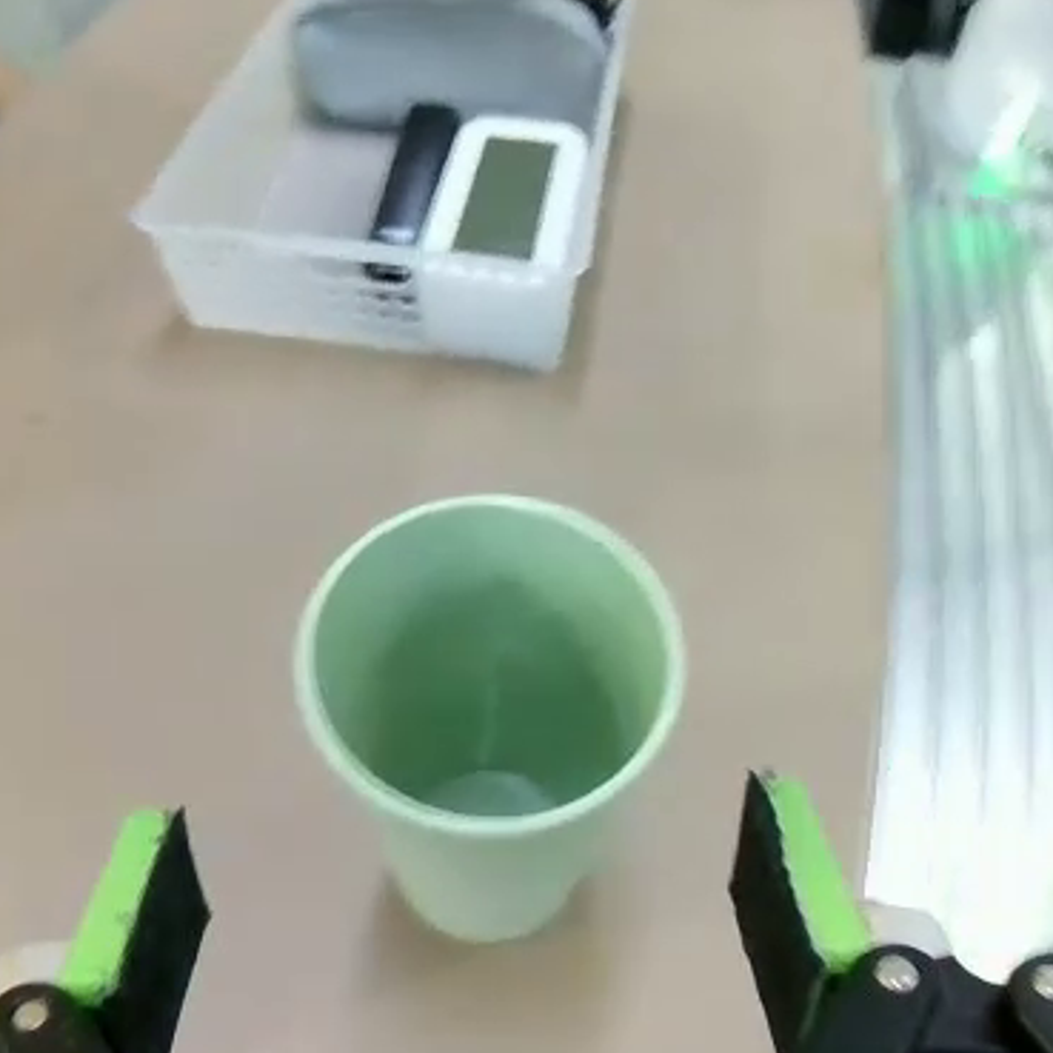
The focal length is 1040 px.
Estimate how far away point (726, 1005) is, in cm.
32.2
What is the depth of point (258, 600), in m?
0.435
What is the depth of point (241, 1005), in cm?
33.6
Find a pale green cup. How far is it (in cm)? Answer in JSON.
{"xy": [486, 700], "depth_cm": 33.0}
